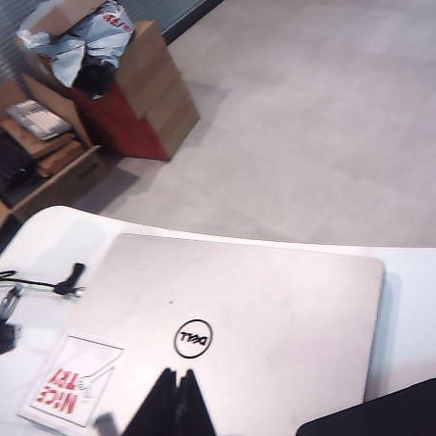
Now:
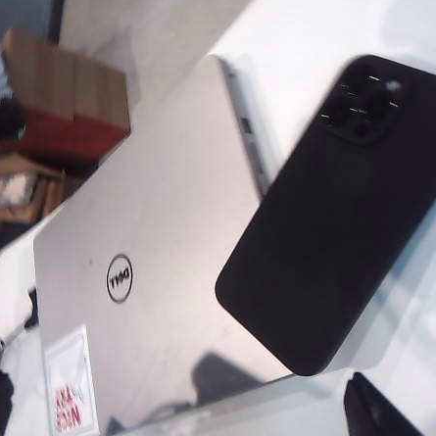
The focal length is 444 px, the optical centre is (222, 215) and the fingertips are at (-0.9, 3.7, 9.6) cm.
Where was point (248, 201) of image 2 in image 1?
[353, 388]
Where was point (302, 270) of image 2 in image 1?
out of view
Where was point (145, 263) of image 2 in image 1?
[226, 347]
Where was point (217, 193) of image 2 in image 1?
[328, 358]
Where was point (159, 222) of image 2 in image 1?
[259, 330]
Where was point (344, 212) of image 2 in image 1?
out of view
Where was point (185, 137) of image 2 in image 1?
[320, 294]
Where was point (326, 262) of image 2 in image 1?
out of view
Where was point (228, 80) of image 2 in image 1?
[381, 290]
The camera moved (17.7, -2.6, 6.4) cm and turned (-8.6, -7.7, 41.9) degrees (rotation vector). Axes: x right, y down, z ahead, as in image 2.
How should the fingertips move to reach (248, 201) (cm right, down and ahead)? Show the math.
Same point in image 1: (353, 388)
Lens distortion: small
Without the rotation = (353, 388) rotated by (8.6, 7.7, -41.9) degrees = (475, 174)
Disparity in x = 475 - 248 = 227 px
Pixels from centre = 475 - 222 = 253 px
Depth = (focal length * move right - pixels from centre * move ahead) / disparity = (444 * 17.7 - 253 * 6.4) / 227 = (7858.8 - 1619.2) / 227 = 6239.6 / 227 = 27.5 cm
Right of the camera = (x - centre x) * depth / focal length = (248 - 222) * 27.5 / 444 = 1.6 cm
Down from the camera = (y - centre y) * depth / focal length = (201 - 215) * 27.5 / 444 = -0.9 cm
Offset = (right, down, depth) - fingertips = (1.6, -0.9, 27.5) - (-0.9, 3.7, 9.6) = (2.5, -4.6, 17.9) cm
Would the fingertips close on that exact spot? no
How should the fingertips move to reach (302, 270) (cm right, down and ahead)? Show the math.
Same point in image 1: out of view, so can't triangulate
Estimated depth ~ 23.9 cm
Right of the camera = (x - centre x) * depth / focal length = (302 - 222) * 23.9 / 444 = 4.3 cm
Down from the camera = (y - centre y) * depth / focal length = (270 - 215) * 23.9 / 444 = 3.0 cm
Offset = (right, down, depth) - fingertips = (4.3, 3.0, 23.9) - (-0.9, 3.7, 9.6) = (5.2, -0.7, 14.3) cm
Would the fingertips close on that exact spot? no
